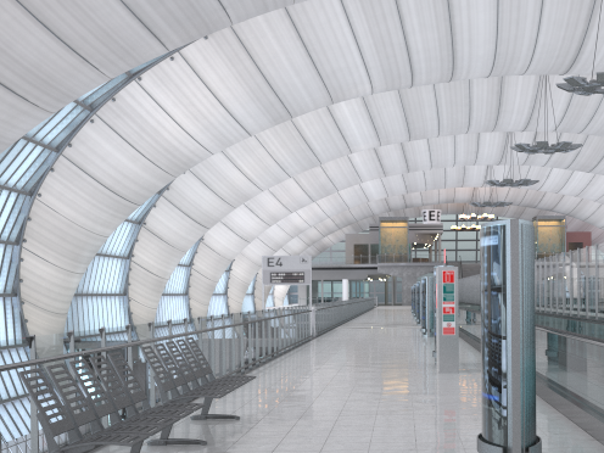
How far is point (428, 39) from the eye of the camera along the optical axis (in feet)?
152

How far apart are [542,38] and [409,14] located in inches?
250

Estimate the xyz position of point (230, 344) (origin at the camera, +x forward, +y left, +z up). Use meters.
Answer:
(17.91, 1.16, -1.94)

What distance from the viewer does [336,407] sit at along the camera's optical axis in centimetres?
1293

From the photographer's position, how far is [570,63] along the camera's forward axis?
4953cm

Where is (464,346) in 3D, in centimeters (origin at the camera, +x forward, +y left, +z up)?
(2721, -414, -306)

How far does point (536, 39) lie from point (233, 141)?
1496 cm

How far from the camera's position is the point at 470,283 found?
5305cm

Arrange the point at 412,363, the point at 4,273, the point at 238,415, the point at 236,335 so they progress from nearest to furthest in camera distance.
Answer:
the point at 238,415 < the point at 236,335 < the point at 412,363 < the point at 4,273

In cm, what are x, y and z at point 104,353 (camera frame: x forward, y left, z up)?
(1035, 184, -120)

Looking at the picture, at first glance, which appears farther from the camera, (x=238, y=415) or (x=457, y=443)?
(x=238, y=415)

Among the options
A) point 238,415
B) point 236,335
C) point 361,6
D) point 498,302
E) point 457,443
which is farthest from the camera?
point 361,6

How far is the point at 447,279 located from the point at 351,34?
28703 millimetres

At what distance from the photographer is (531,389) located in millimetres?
7657

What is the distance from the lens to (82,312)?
58.4 meters

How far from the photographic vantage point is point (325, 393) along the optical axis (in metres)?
14.7

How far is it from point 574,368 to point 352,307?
4897 cm

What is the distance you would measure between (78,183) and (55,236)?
285 cm

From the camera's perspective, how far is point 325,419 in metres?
11.7

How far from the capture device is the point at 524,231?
7610 millimetres

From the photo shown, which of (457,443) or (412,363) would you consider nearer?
(457,443)

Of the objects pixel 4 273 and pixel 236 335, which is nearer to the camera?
pixel 236 335

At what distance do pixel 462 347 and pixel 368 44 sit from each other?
2243cm
